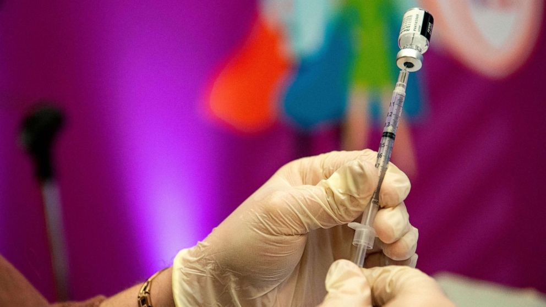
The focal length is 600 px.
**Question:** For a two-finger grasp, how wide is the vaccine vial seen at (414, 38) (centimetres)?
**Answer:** 1.4 centimetres.

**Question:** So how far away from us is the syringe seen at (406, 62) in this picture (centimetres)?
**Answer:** 28.1 centimetres.

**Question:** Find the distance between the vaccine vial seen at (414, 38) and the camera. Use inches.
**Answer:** 10.9 inches.

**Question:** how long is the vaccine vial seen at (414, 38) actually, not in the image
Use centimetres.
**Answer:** 2.9 centimetres.

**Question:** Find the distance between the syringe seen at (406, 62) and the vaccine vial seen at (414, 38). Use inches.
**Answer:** 0.5 inches.

